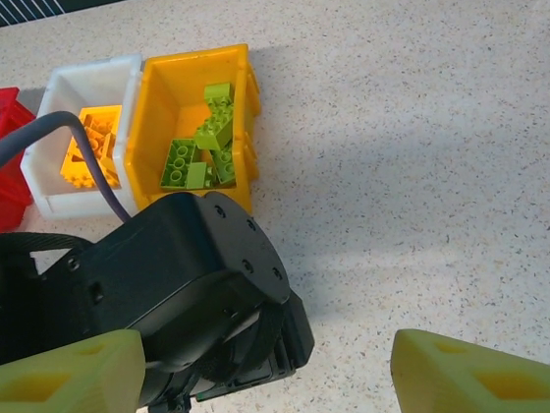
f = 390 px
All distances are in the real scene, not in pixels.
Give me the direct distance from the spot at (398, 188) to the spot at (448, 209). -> ~5.1 centimetres.
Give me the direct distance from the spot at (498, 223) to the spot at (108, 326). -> ~35.2 centimetres.
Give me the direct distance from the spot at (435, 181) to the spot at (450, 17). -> ~23.2 centimetres.
